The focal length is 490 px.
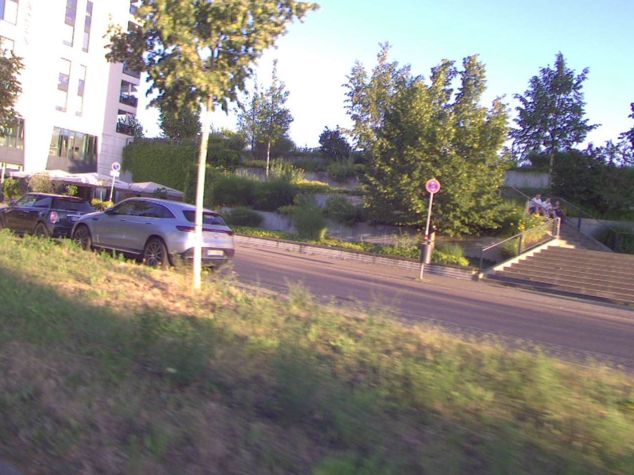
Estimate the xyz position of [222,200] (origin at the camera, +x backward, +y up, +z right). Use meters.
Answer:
(-27.92, 1.98, -5.31)

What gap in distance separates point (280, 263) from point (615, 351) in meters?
10.8

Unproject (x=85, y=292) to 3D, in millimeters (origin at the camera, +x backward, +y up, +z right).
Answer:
(-6967, -736, -3219)

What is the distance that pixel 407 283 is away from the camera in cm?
1505

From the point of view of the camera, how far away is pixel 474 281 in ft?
56.4

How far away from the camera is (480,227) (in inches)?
833

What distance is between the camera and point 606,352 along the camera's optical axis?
8158 millimetres

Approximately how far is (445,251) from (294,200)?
8170mm

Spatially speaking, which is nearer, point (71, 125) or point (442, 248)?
point (442, 248)

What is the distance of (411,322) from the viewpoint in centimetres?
889

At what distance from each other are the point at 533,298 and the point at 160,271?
10550 mm

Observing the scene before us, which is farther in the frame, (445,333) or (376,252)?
(376,252)

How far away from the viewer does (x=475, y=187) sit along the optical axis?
15.7 metres

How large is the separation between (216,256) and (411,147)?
31.2 ft

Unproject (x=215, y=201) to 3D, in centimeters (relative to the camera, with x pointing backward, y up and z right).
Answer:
(-2819, 195, -575)

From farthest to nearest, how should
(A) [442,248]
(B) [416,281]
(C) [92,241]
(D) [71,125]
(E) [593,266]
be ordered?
(D) [71,125] → (A) [442,248] → (E) [593,266] → (B) [416,281] → (C) [92,241]

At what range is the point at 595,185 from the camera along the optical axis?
856 inches

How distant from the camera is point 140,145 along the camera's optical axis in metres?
48.4

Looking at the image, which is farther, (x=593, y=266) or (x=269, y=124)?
(x=269, y=124)

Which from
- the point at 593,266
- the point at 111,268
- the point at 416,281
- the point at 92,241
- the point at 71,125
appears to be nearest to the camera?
the point at 111,268

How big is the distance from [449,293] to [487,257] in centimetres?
697

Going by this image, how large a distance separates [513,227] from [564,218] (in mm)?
3881

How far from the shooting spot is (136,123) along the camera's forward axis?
6901 cm
